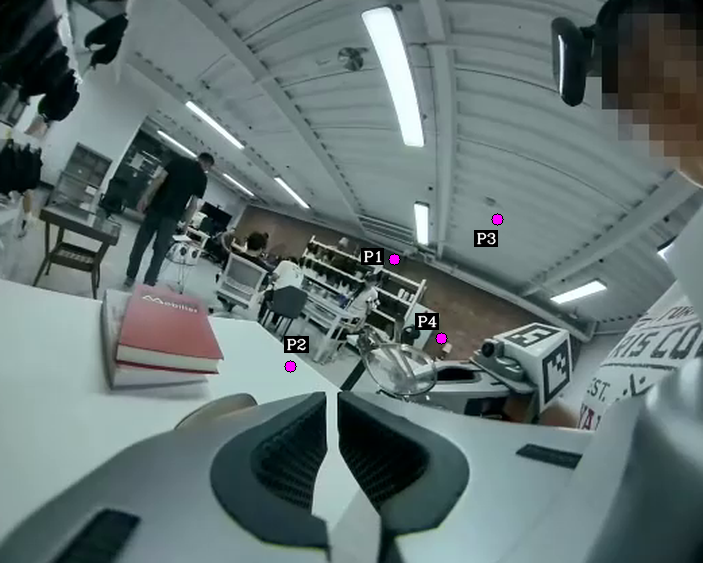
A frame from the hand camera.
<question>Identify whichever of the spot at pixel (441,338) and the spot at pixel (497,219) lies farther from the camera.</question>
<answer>spot at pixel (441,338)</answer>
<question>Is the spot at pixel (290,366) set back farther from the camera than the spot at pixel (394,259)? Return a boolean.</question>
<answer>false</answer>
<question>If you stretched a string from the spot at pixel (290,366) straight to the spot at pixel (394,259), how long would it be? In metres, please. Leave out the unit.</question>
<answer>4.2</answer>
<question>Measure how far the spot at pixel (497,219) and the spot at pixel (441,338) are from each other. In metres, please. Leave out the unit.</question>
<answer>2.5</answer>
